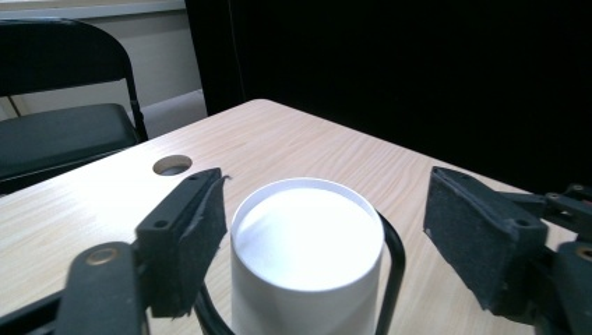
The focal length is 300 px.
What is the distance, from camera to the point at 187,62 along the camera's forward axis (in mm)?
1571

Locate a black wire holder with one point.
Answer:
[394, 272]

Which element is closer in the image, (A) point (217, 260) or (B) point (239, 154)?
(A) point (217, 260)

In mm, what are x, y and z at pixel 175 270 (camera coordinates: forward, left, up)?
(68, 27, -23)

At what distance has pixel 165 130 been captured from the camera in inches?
55.26

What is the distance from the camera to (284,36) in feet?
4.05

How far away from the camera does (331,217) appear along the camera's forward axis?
0.12 metres

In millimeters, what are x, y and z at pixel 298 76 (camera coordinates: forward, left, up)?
(1266, -13, 381)

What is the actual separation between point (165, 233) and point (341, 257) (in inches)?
2.28

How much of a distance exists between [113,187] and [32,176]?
64.6 cm

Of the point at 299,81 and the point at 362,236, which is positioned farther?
the point at 299,81

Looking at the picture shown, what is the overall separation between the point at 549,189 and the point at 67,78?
1.31 metres

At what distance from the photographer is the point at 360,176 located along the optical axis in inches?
15.37

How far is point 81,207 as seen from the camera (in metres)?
0.33

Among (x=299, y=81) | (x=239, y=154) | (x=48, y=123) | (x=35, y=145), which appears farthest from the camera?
(x=299, y=81)

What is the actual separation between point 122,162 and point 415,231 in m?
0.38

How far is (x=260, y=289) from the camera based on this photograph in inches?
3.96

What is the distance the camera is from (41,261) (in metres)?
0.27
